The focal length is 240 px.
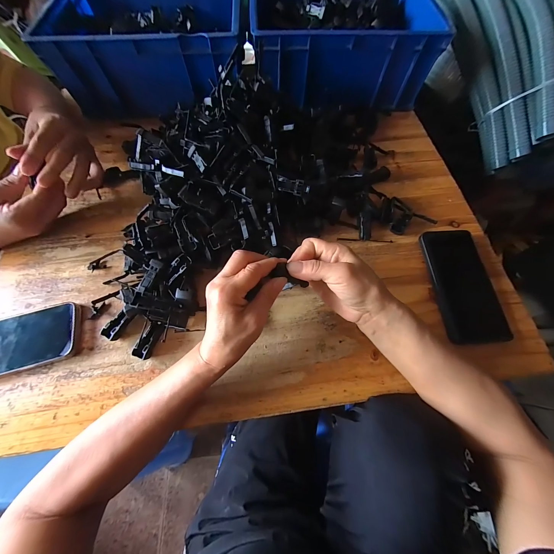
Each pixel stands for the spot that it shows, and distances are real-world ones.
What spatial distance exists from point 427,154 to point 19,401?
2.349 ft

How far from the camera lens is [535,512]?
7.58 inches

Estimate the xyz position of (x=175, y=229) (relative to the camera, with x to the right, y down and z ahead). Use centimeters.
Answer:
(-13.7, -6.4, 31.8)

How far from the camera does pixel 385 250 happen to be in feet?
1.193

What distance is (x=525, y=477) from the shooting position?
0.683 feet

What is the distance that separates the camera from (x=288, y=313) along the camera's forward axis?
32.5 centimetres

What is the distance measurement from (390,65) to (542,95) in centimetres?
29.7

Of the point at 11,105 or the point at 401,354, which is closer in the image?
the point at 401,354

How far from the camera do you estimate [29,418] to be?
0.267m

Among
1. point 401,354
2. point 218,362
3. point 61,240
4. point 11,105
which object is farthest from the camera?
point 11,105

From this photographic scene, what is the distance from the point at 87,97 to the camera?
442 mm

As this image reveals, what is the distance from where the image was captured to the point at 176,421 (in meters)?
0.242

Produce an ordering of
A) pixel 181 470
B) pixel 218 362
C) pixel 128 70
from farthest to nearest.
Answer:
pixel 181 470 > pixel 128 70 > pixel 218 362

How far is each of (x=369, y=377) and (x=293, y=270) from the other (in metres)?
0.170

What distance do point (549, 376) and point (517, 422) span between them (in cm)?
65.6

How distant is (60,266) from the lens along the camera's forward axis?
0.347 metres

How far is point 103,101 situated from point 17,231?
301 mm

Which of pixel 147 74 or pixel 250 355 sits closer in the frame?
pixel 250 355

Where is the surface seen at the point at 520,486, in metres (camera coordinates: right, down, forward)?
(0.214, 0.184, 0.207)

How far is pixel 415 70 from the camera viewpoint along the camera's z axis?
43.2 cm

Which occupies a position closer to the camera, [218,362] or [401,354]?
[218,362]

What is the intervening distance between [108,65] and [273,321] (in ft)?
1.700

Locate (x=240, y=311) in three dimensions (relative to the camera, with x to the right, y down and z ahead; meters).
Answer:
(-0.034, 0.032, 0.219)
